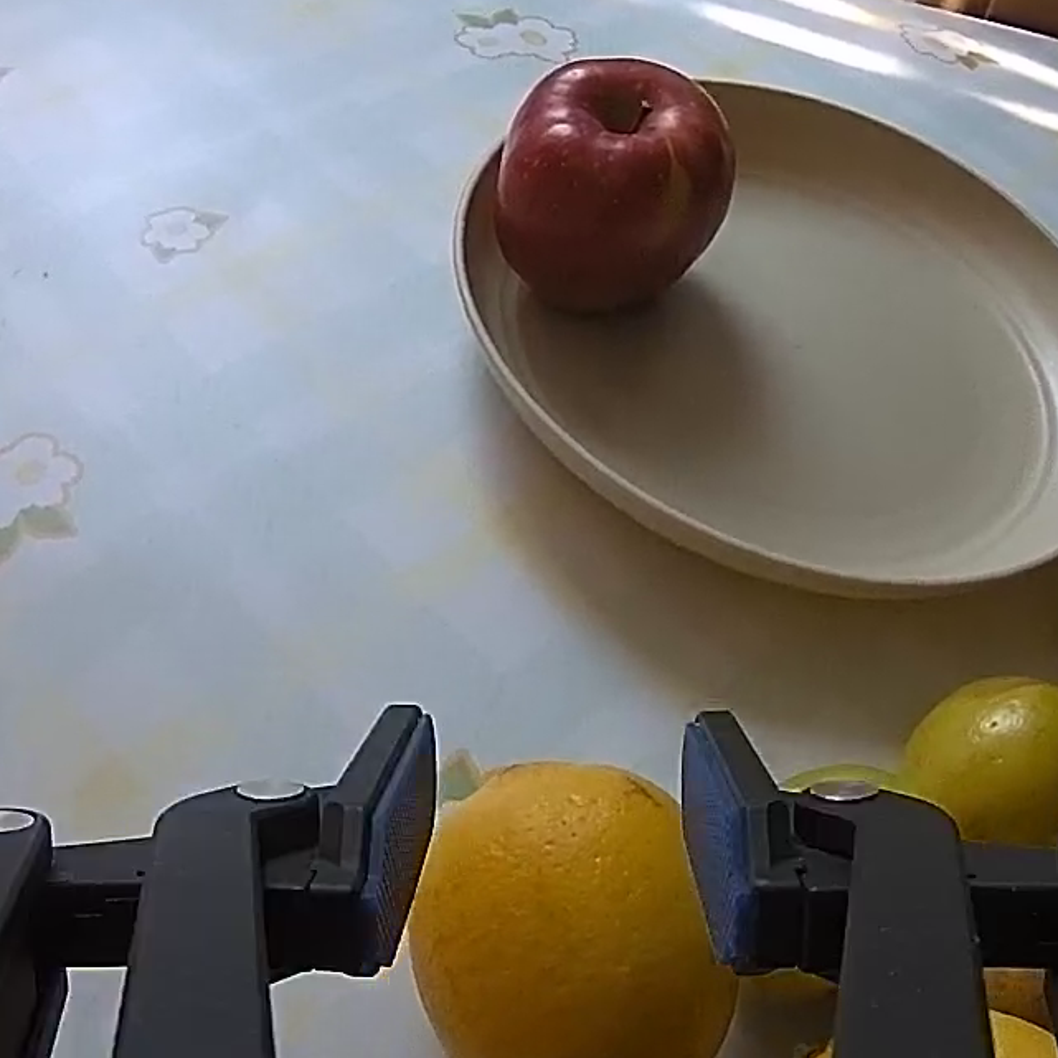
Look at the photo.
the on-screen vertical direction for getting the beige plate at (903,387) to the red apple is up
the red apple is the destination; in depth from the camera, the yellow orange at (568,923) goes farther
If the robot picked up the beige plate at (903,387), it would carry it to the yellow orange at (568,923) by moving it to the left in the frame.
